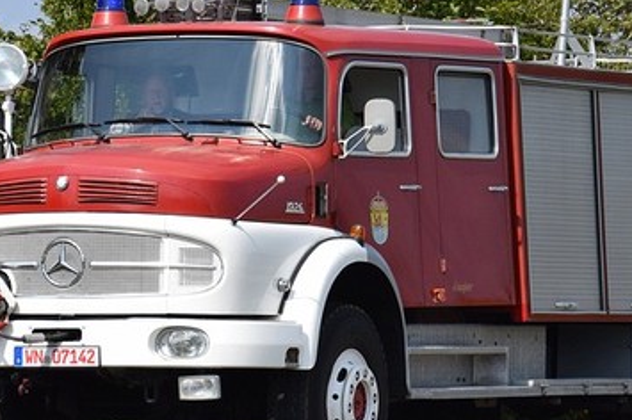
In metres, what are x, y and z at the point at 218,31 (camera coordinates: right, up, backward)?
(-0.59, 1.08, -16.00)

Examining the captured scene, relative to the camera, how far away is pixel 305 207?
15.4m

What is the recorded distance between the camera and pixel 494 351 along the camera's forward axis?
678 inches

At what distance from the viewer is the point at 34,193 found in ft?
49.1

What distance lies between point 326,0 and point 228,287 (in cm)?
1990

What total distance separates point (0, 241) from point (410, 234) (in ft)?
8.92

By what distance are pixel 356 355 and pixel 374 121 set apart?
156 cm

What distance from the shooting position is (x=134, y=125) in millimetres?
15837

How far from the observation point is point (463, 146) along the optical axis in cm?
1702

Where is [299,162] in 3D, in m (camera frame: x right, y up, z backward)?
(-0.09, 0.28, -15.52)

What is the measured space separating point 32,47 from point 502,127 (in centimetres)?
1747

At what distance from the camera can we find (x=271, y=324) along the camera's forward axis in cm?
1460

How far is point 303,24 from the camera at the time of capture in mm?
16271

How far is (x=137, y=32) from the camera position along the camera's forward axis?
53.4 feet

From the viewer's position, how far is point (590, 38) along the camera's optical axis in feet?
63.0

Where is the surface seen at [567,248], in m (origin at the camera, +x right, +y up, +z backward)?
(1.70, -0.26, -17.93)

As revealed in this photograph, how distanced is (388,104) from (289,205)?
1225 mm

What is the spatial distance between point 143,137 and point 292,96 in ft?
3.07
